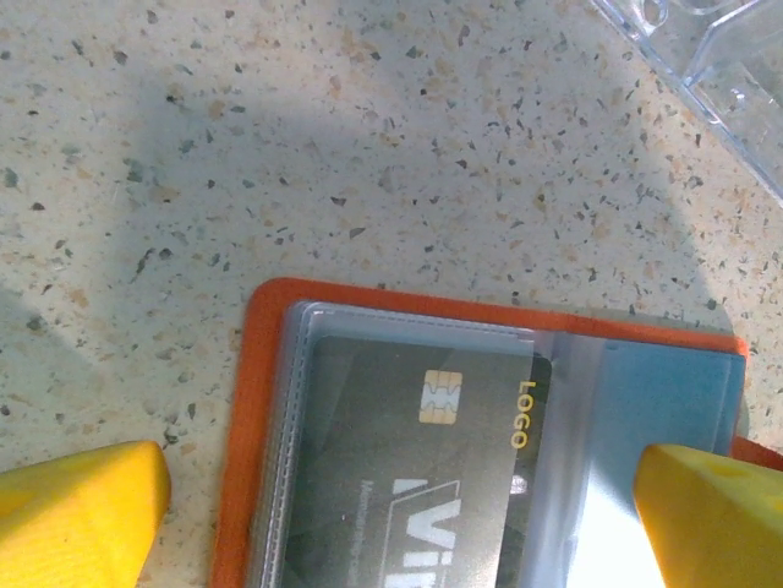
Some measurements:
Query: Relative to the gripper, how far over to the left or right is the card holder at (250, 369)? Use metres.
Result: Should be 0.031m to the left.
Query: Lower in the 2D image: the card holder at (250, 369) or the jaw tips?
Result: In the 2D image, the jaw tips appear lower than the card holder at (250, 369).
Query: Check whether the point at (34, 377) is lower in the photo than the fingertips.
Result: No.
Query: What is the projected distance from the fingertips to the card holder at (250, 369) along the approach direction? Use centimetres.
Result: About 1.2cm, forward only.
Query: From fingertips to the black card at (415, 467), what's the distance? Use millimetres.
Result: Approximately 8mm.
